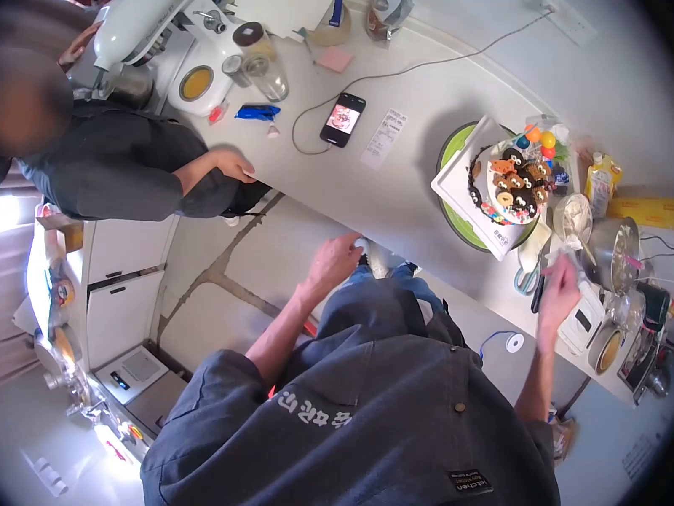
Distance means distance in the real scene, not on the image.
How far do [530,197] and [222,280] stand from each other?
162.0 cm

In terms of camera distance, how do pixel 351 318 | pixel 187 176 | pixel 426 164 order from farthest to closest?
pixel 426 164 > pixel 187 176 > pixel 351 318

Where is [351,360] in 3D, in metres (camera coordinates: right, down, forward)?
(0.018, 0.122, 0.279)

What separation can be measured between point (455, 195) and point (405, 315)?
25.7 cm

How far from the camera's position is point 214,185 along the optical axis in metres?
0.674

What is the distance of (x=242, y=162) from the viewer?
24.46 inches

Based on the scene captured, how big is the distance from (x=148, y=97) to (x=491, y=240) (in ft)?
3.461

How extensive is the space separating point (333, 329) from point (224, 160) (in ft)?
1.645

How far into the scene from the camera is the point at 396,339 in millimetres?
335

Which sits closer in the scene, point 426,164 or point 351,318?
point 351,318

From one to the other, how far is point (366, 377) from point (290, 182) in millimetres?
526

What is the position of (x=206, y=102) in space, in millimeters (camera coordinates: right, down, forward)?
(-373, -438, 592)

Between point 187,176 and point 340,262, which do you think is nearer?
point 340,262

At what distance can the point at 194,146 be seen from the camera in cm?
59.7

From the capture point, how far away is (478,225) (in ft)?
1.589

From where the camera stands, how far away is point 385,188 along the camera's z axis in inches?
24.56

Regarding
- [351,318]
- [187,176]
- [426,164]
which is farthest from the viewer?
[426,164]

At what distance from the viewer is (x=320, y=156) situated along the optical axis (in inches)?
24.67

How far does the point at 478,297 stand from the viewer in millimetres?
654

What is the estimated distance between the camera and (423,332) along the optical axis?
1.352 ft

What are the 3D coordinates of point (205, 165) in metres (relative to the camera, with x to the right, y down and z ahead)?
(-0.333, -0.223, 0.571)

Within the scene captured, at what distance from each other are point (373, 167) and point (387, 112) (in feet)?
0.519

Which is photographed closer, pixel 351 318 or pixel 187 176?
pixel 351 318
